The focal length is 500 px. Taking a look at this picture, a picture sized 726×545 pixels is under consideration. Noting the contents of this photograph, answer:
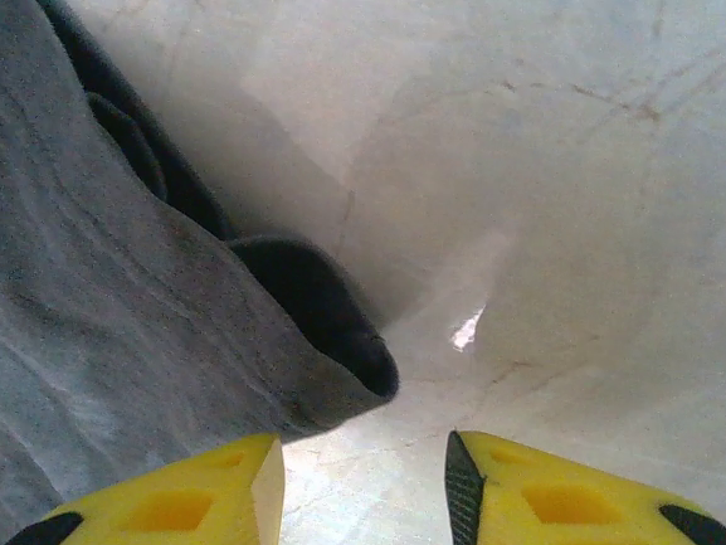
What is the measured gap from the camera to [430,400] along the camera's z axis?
0.350 ft

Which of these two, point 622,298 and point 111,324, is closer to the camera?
point 622,298

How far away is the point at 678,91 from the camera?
0.198 ft

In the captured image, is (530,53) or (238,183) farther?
(238,183)

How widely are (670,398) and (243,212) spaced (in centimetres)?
8.4

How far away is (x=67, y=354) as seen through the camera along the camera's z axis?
0.123m

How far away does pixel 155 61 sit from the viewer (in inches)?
3.26

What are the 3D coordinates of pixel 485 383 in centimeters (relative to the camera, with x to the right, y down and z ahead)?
(2.4, 2.2, 9.8)

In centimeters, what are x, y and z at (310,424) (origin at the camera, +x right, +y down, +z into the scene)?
(-1.2, 3.4, 10.9)

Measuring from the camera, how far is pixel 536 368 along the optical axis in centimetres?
9.2

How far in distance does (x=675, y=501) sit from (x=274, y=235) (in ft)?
0.245

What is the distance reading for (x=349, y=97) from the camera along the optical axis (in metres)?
0.075

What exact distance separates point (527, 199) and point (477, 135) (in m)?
0.012

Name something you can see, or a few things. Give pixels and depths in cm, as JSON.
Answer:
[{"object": "table", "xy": [614, 194], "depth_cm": 7.0}]

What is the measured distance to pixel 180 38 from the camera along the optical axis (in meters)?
0.079

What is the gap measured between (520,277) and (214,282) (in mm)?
57

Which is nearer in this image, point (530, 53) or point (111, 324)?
point (530, 53)

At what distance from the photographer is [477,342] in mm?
93
